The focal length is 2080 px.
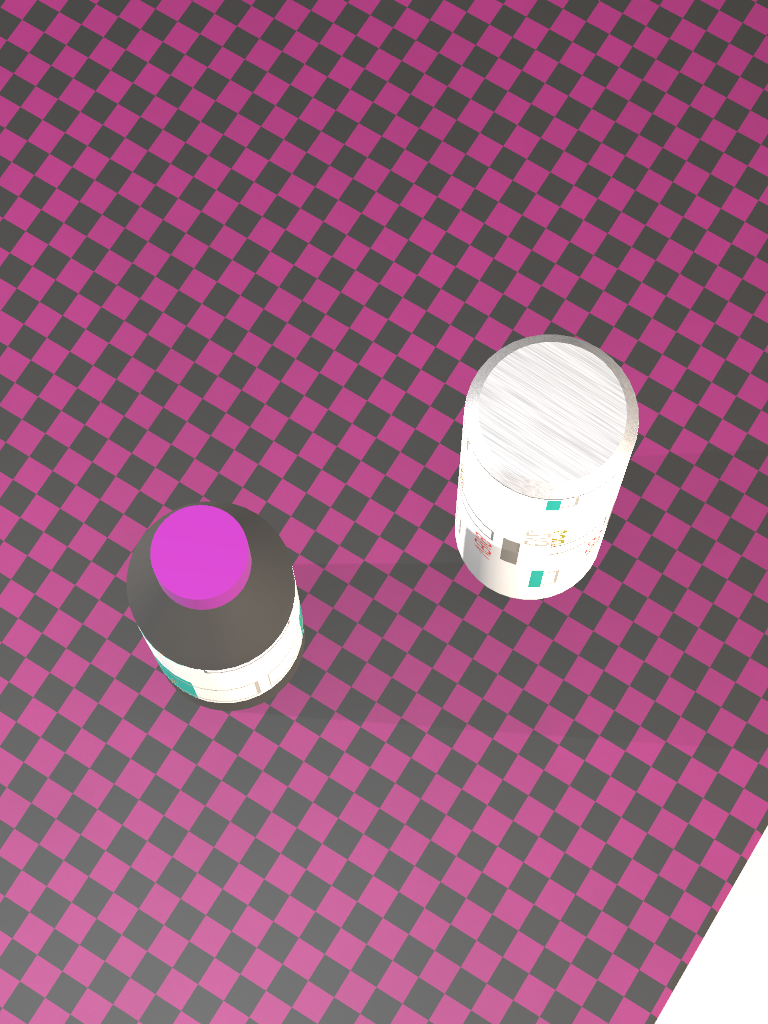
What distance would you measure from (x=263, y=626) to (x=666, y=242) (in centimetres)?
23.8

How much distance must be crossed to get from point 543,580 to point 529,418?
10.6 centimetres

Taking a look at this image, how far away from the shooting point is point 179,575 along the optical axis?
24.97 inches

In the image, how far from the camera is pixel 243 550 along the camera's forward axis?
636 millimetres

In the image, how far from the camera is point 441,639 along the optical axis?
74.7 centimetres

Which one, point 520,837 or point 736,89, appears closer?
point 520,837

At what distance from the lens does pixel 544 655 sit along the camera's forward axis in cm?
74.5

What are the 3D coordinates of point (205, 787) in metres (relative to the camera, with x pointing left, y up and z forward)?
(0.063, -0.097, 0.733)

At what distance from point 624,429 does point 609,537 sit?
5.29 inches

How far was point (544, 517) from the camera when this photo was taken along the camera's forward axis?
2.114 feet

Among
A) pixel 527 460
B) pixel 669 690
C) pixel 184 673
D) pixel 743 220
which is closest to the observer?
pixel 527 460

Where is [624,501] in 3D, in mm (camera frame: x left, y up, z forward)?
(-88, 4, 761)

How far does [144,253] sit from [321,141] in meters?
0.081

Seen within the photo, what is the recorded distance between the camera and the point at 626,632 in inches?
29.42

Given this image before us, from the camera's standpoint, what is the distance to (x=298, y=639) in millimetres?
719

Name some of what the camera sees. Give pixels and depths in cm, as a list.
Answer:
- can (541, 463): 62.5 cm

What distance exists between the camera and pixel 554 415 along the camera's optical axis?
62.9 centimetres

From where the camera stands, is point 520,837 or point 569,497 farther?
point 520,837
